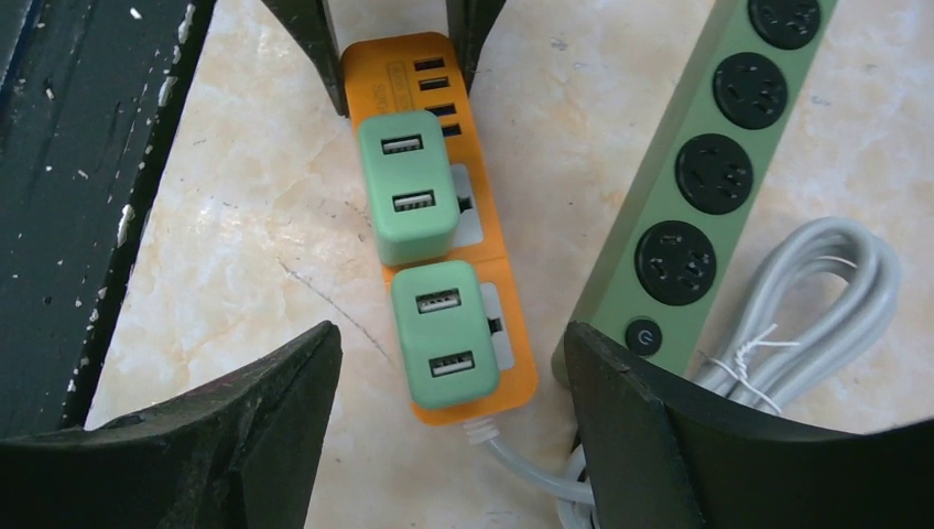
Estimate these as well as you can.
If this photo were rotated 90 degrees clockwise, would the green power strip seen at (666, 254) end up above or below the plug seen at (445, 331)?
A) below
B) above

A

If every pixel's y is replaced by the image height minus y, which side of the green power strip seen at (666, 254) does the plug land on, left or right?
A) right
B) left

B

